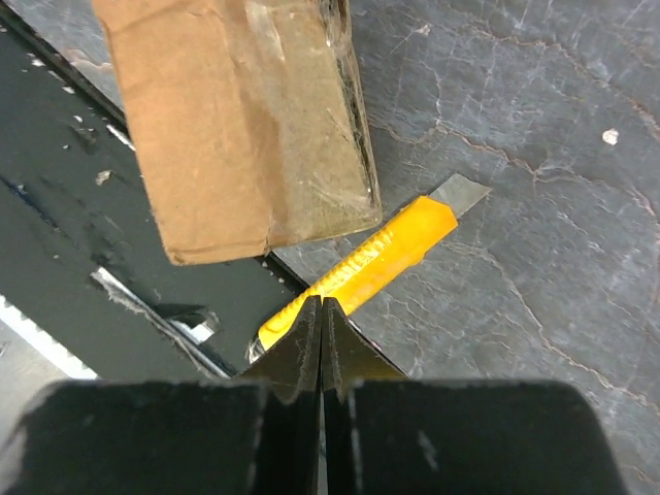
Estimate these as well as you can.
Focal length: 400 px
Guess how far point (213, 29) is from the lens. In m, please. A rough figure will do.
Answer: 0.11
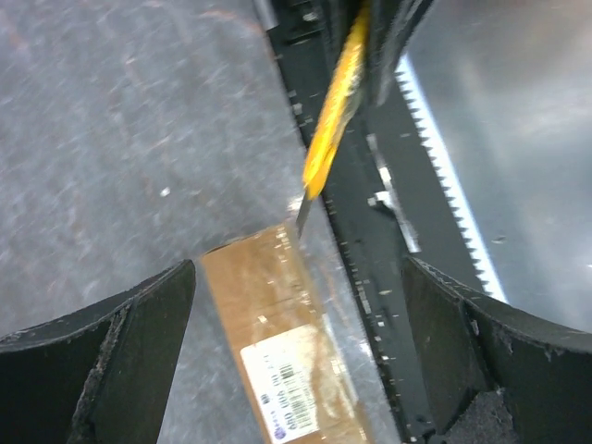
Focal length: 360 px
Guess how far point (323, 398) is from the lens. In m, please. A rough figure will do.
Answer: 0.27
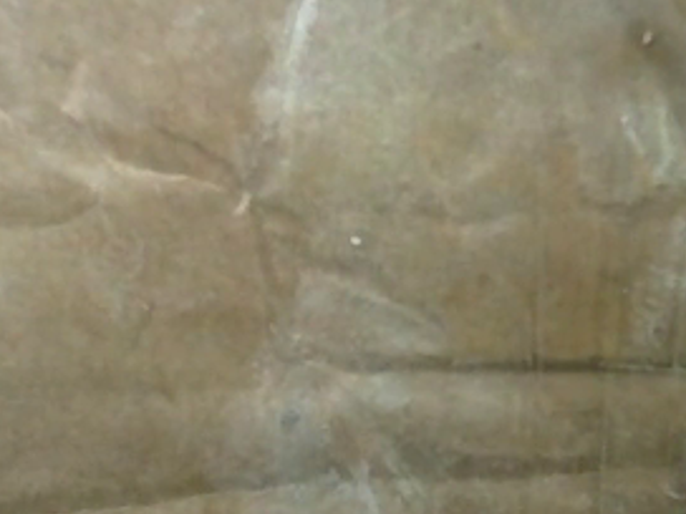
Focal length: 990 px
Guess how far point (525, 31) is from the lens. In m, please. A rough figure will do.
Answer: 0.06
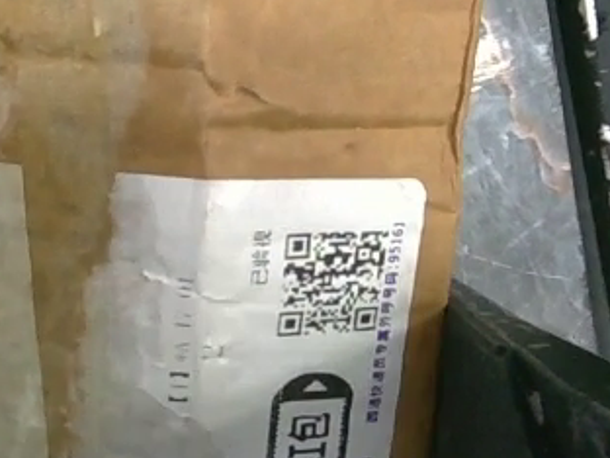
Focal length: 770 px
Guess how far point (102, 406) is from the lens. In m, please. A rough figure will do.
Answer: 0.11
